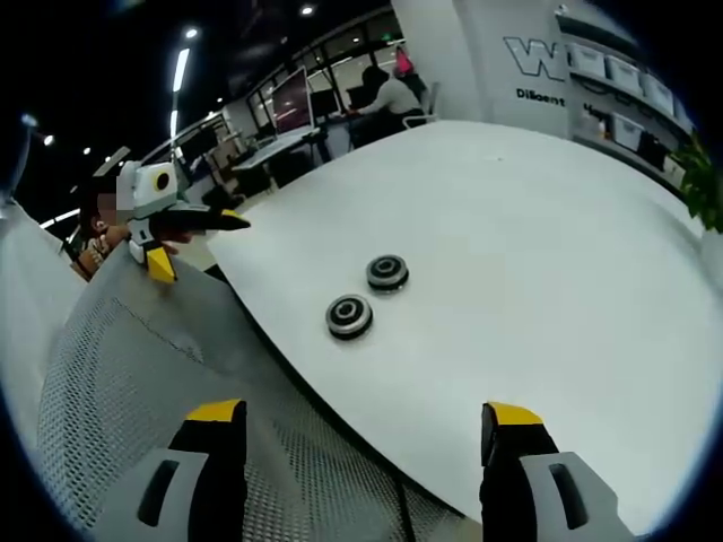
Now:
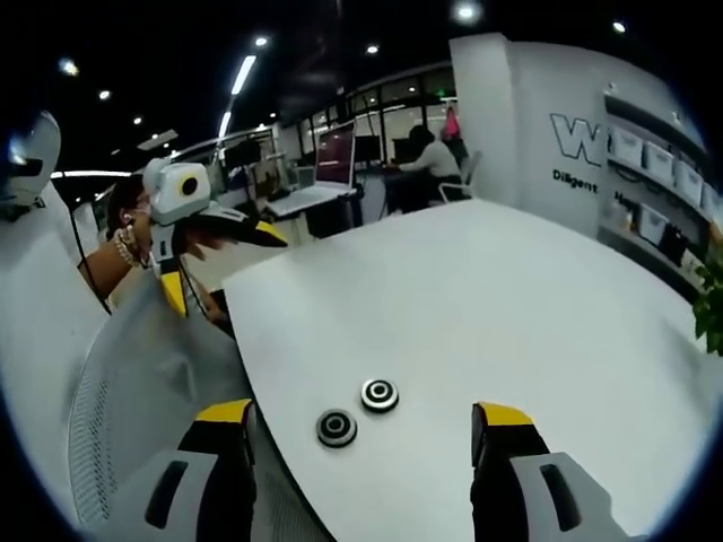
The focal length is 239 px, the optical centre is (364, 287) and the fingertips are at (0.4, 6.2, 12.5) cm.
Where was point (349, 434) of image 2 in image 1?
[362, 319]
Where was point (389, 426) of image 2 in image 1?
[401, 308]
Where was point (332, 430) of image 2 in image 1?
[343, 316]
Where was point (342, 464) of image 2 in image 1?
[358, 359]
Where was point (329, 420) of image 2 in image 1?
[338, 307]
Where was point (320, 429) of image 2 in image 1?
[330, 319]
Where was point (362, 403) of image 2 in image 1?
[369, 284]
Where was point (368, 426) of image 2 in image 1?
[381, 308]
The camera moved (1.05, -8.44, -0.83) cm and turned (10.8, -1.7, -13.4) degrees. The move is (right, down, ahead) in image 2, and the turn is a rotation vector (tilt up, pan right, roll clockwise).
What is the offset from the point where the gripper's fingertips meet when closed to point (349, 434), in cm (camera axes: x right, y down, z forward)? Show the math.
Match in image 1: (362, 319)
Lens distortion: too large to triangulate
Estimated depth ≈ 20.7 cm
Right of the camera ≈ -1.6 cm
Down from the camera ≈ 14.8 cm
Offset = (right, down, depth) − fingertips = (-1.6, 14.8, 20.7) − (0.4, 6.2, 12.5) = (-2.0, 8.6, 8.2) cm
Between the fingers? no
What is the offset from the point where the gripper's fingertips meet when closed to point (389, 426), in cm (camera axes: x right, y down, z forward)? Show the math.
Match in image 1: (401, 308)
Lens distortion: too large to triangulate
Estimated depth ≈ 22.7 cm
Right of the camera ≈ 2.6 cm
Down from the camera ≈ 15.0 cm
Offset = (right, down, depth) − fingertips = (2.6, 15.0, 22.7) − (0.4, 6.2, 12.5) = (2.2, 8.8, 10.2) cm
Between the fingers? no
